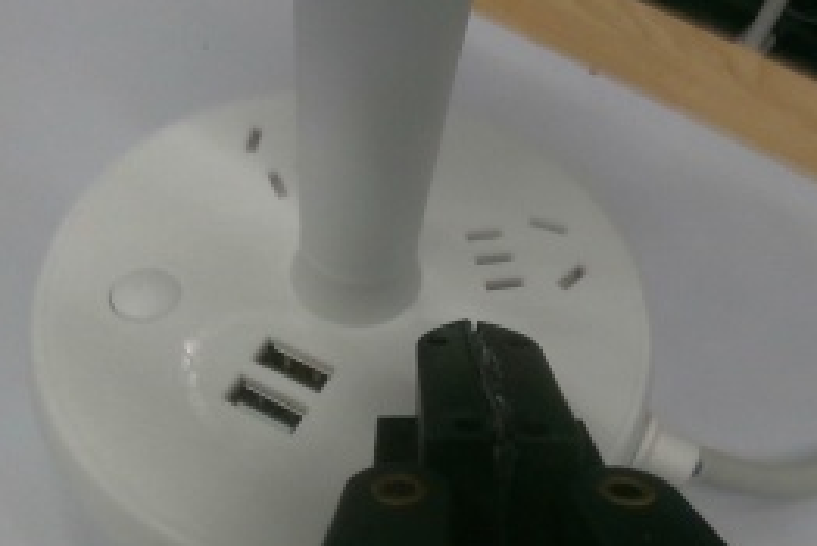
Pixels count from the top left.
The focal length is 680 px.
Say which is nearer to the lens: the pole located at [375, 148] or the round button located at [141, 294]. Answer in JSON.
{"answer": "pole"}
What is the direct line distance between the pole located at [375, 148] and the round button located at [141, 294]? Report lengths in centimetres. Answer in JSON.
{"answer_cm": 6}
